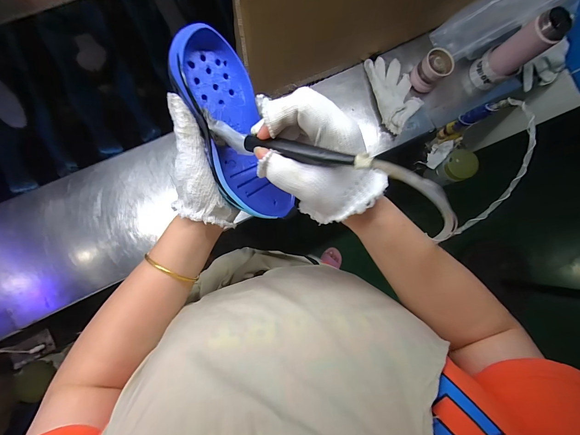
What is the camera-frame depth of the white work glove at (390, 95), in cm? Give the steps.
Opposite edges: (377, 57), (401, 133)
Actual span across the view ≈ 18.3 cm
Span in the image = √((401 − 377)² + (133 − 57)²) = 80 px
Focal length ≈ 280 px
Depth = focal length × actual span ÷ span in the image = 280 × 18.3 ÷ 80 = 64.0 cm
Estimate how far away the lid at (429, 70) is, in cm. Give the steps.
Opposite edges: (450, 53), (414, 89)
Actual span across the view ≈ 11.6 cm
Span in the image = √((450 − 414)² + (89 − 53)²) = 51 px
Depth = focal length × actual span ÷ span in the image = 280 × 11.6 ÷ 51 = 63.7 cm
